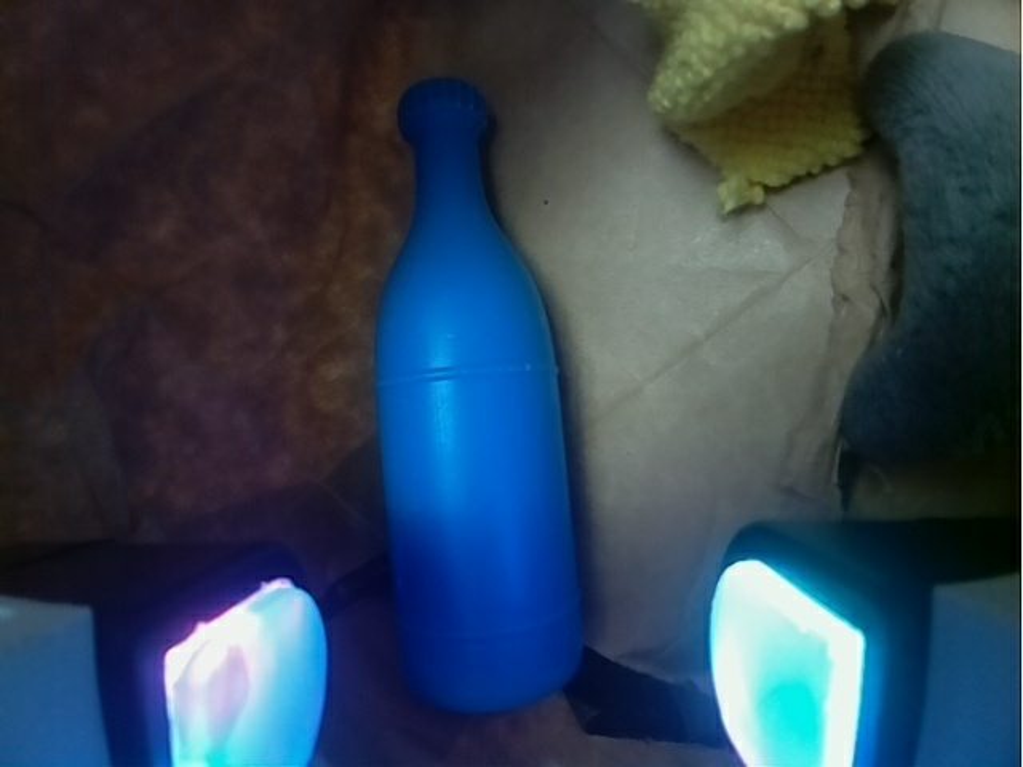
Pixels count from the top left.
Width across the unlabelled blue bottle, please.

about 1.3 inches

What's the overall length of the unlabelled blue bottle?

about 4.4 inches

The yellow cloth @ x=750, y=79 and the unlabelled blue bottle @ x=473, y=448: distance?

about 2.6 inches

